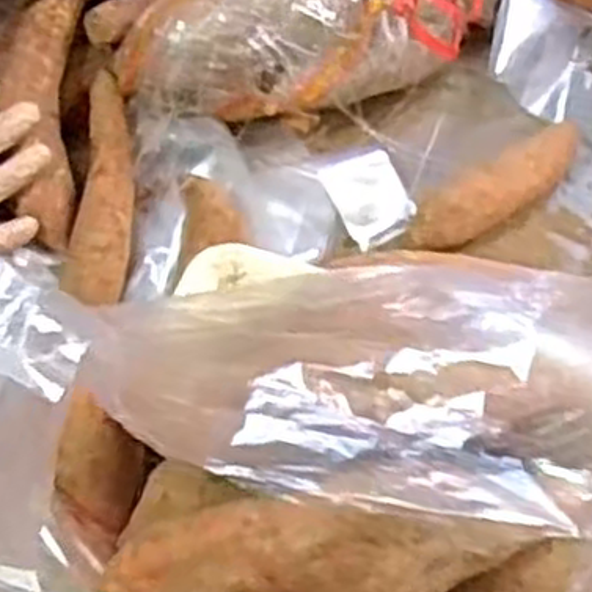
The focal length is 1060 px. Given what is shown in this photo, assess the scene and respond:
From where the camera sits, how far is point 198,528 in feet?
1.40

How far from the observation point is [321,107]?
687 mm

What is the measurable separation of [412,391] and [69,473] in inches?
6.29

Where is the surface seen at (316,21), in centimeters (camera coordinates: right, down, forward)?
(1.2, -17.2, 65.2)

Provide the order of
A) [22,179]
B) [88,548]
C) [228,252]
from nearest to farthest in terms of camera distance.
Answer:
[88,548] < [228,252] < [22,179]

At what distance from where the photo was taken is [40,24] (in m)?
0.70

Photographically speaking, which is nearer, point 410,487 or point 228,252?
point 410,487

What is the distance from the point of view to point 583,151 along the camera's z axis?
27.83 inches

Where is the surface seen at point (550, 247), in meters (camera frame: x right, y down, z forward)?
(0.162, -0.031, 0.665)

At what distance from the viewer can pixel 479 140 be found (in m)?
0.73

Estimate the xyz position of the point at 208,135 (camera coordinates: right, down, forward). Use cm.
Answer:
(-5.9, -10.7, 70.3)

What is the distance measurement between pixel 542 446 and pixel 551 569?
0.07 m

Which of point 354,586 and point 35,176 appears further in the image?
point 35,176

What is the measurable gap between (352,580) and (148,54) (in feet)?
1.30

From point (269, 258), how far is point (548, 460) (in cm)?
22.8

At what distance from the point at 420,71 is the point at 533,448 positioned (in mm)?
371

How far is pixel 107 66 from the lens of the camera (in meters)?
0.70

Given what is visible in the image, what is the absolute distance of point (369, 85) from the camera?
0.69 m

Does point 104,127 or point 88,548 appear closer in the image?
point 88,548

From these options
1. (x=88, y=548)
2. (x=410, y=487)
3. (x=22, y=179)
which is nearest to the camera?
(x=410, y=487)

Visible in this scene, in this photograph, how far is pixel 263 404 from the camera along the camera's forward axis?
0.38 metres

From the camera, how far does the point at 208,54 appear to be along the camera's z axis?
646 mm

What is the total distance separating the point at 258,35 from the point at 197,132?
0.09m
